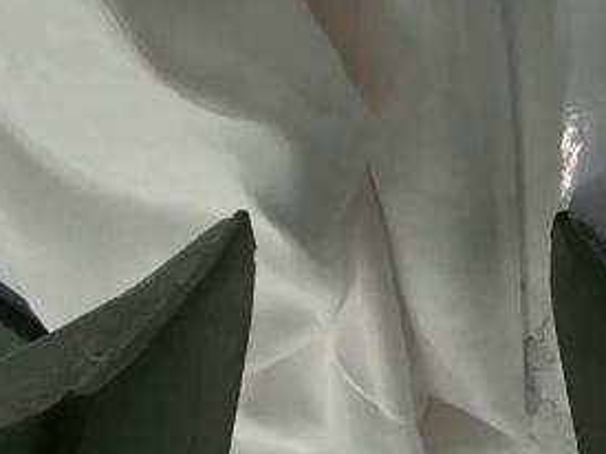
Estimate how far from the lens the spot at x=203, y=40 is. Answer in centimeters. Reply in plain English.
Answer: The distance from the camera to the spot at x=203, y=40 is 11.2 cm.
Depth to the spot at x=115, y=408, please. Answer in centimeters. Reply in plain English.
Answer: In this image, the depth of the spot at x=115, y=408 is roughly 8.6 cm.
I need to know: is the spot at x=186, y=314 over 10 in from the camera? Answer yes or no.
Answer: No
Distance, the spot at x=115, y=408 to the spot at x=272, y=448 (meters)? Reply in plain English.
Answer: Measured in 3D, the distance from the spot at x=115, y=408 to the spot at x=272, y=448 is 0.107 m.
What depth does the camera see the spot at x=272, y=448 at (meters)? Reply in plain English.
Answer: The distance from the camera to the spot at x=272, y=448 is 0.189 m.
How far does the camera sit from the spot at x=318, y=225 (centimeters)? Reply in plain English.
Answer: The distance from the camera to the spot at x=318, y=225 is 13.3 cm.
